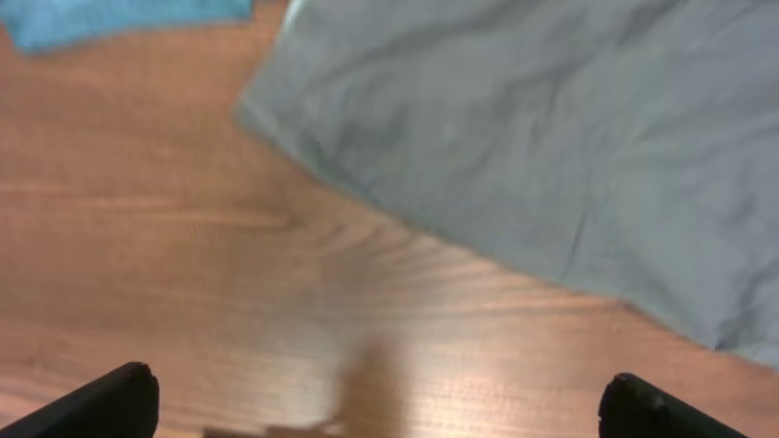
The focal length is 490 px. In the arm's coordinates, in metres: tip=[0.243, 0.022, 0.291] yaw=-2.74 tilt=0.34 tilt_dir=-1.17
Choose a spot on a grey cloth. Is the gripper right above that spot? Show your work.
Grey cloth: pixel (581, 105)
Going straight down, the gripper lands at: (382, 218)
Error right in the picture ≈ 0.159 m
Error up in the picture ≈ 0.093 m
Picture right, in the arm's axes = (cos(yaw), sin(yaw)) = (cos(-2.74), sin(-2.74)) = (-0.920, -0.391)
Picture up, in the arm's axes = (-sin(yaw), cos(yaw)) = (0.391, -0.920)
Move = error right × picture right + error up × picture up = 0.159 × (-0.920, -0.391) + 0.093 × (0.391, -0.920) = (-0.110, -0.148) m
Goal = tip + move = (0.243, 0.022) + (-0.110, -0.148) = (0.133, -0.126) m
Length of the move = √((-0.110)² + (-0.148)²) = 0.184 m
Lined up (within 0.02 m)? 0.184 ≥ 0.02, so no
